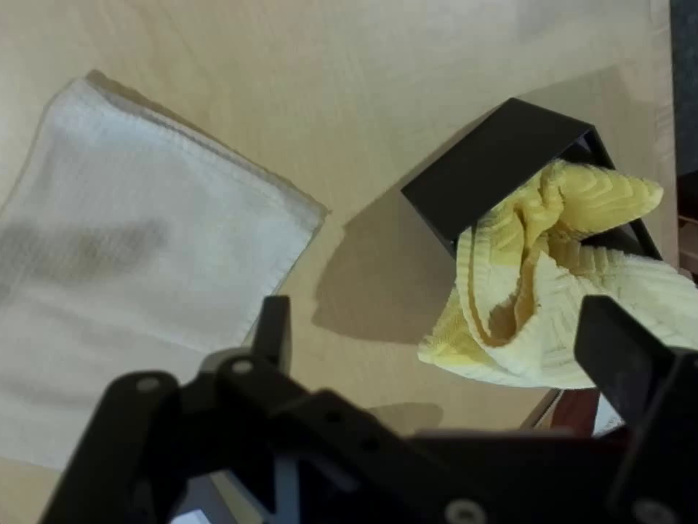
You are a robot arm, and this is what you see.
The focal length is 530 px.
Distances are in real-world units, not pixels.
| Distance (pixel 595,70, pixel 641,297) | 194 millimetres |
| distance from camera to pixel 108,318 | 451 millimetres |
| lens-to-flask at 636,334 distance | not found |
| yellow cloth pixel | 566,314 |
